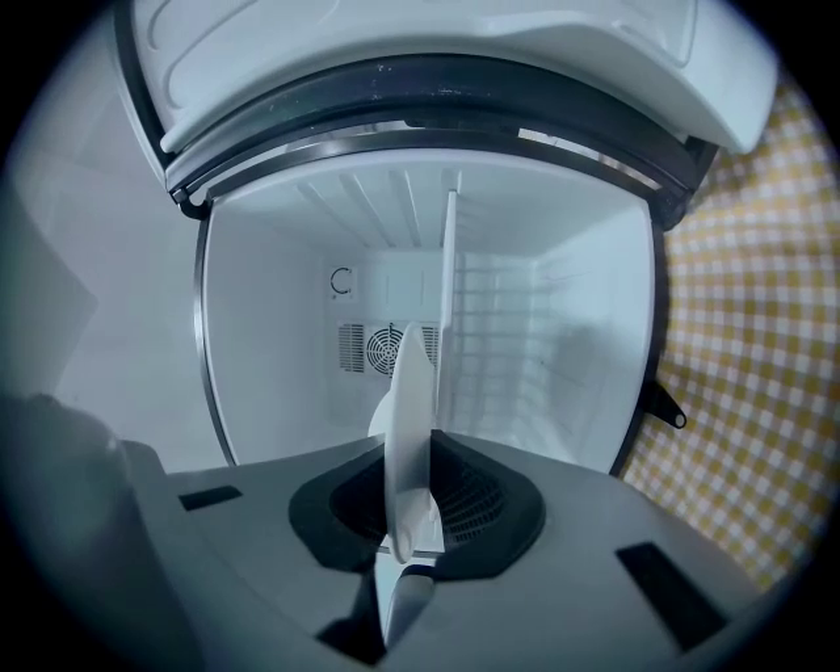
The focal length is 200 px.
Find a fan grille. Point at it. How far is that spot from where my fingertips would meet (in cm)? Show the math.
Where the fingertips would meet: at (407, 429), depth ≈ 10.7 cm
Fan grille: at (379, 347), depth ≈ 33.4 cm
Ahead = object depth - fingertip depth = 33.4 - 10.7 = 22.7 cm
Right of the fingertips ≈ -6.1 cm
Down from the fingertips ≈ -3.4 cm
Total distance = √(ahead² + right² + down²) = √(22.7² + (-6.1)² + (-3.4)²) = 23.7 cm
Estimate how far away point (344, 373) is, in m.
0.354
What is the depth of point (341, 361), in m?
0.351
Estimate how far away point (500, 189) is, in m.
0.133
